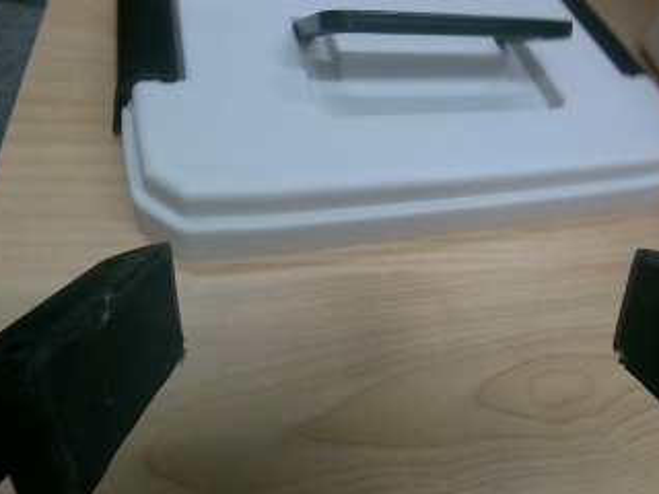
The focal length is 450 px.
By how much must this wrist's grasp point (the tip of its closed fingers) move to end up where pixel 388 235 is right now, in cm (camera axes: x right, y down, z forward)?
(0.6, -1.2, 5.3)

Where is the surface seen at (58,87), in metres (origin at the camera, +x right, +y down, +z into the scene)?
(-0.109, -0.065, 0.187)

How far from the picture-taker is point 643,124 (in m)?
0.188

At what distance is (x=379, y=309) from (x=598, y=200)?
11.0cm

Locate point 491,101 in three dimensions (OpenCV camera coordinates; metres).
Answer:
(0.070, -0.062, 0.188)

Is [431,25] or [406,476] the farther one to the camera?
[431,25]

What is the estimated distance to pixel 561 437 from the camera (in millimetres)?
138

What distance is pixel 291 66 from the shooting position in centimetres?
17.2

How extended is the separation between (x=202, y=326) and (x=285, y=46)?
11.3cm

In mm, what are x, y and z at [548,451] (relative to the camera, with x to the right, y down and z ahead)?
(69, 64, 136)

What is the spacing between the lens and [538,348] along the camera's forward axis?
0.154m

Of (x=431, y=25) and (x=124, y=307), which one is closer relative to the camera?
(x=124, y=307)

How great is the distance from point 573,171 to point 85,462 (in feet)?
0.584

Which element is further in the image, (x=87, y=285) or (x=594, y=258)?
(x=594, y=258)

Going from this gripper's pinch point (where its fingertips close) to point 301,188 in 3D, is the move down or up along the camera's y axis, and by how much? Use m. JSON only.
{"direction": "up", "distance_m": 0.026}

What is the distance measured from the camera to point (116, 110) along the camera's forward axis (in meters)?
0.163

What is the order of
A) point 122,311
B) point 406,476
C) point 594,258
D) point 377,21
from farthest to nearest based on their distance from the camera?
1. point 594,258
2. point 377,21
3. point 406,476
4. point 122,311

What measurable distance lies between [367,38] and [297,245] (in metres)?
0.098

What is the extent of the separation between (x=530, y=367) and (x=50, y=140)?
0.193 metres

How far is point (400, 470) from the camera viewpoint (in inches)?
5.02

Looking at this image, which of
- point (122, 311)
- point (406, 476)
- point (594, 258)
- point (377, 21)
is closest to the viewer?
point (122, 311)

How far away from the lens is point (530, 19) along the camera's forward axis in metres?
0.173

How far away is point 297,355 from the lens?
5.57 inches

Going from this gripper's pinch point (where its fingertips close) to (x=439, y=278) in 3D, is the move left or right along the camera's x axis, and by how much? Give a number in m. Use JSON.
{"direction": "right", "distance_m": 0.024}

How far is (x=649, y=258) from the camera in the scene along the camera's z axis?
80 mm

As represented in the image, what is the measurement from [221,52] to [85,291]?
0.128 meters

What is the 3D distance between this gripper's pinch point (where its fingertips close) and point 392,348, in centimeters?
4.3
